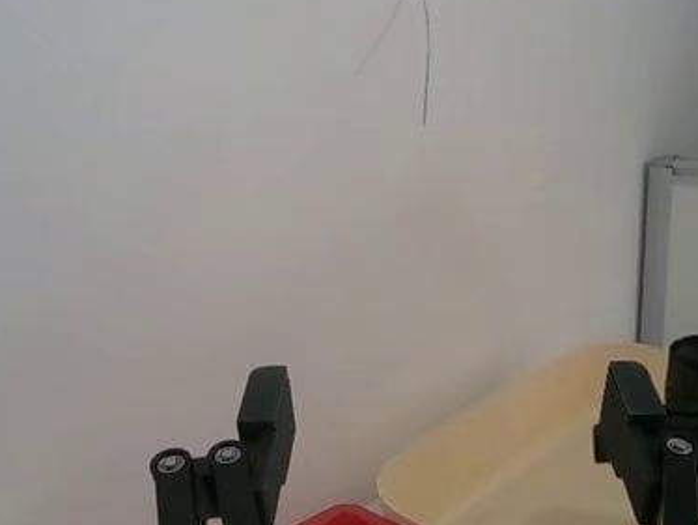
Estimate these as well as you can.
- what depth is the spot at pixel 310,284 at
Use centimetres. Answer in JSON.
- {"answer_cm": 53.9}
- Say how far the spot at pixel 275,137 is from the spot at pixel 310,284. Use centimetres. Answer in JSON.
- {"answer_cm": 10.8}
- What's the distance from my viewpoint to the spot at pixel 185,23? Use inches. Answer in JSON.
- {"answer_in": 17.3}
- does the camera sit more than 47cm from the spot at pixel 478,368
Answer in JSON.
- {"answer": true}
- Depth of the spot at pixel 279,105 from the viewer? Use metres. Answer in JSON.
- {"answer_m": 0.495}
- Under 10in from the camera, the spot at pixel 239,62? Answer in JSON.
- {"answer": false}
